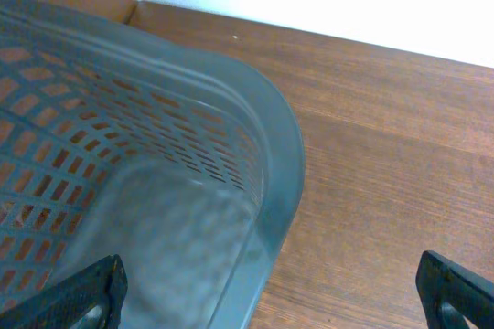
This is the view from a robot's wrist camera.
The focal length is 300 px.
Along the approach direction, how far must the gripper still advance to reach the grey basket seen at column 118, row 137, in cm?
Around 28.2 cm.

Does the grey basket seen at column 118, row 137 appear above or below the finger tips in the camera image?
Above.

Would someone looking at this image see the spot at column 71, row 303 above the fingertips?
No.

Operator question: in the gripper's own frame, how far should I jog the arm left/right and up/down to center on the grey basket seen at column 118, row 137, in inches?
7.8 in left, 2.4 in down.

